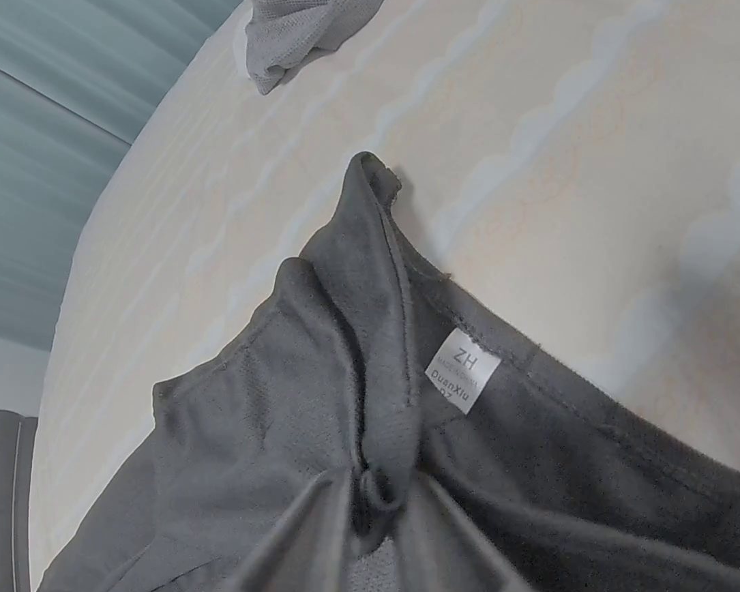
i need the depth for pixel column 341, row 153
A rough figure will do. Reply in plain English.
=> Somewhere near 193 millimeters.
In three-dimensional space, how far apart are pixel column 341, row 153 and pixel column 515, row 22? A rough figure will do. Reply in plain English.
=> Somewhere around 120 millimeters.
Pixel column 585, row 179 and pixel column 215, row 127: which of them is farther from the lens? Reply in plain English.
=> Probably pixel column 215, row 127.
